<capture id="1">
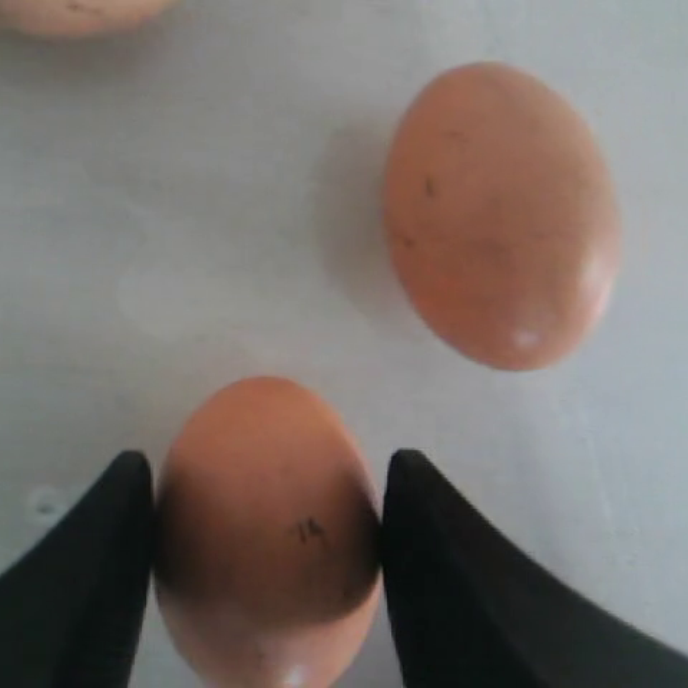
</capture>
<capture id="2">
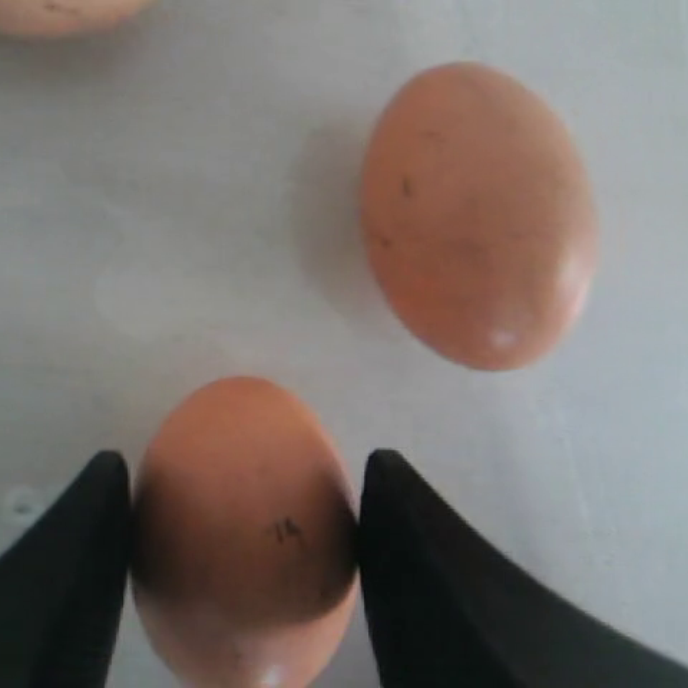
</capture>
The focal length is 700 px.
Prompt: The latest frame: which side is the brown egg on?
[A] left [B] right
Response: B

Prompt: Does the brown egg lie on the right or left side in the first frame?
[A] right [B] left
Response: A

